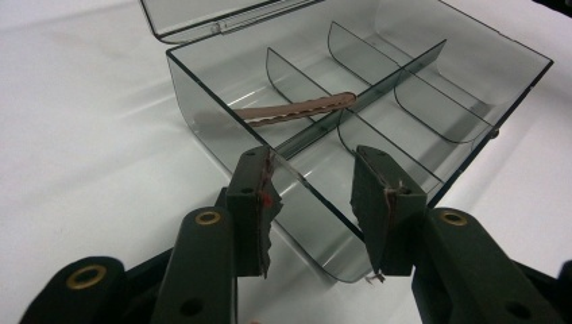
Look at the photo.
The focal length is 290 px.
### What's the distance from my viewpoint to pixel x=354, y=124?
173 millimetres

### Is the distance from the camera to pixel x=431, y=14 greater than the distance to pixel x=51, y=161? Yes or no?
yes

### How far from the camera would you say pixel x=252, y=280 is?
122 millimetres

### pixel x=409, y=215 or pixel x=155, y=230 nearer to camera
pixel x=409, y=215

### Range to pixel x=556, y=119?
217 millimetres

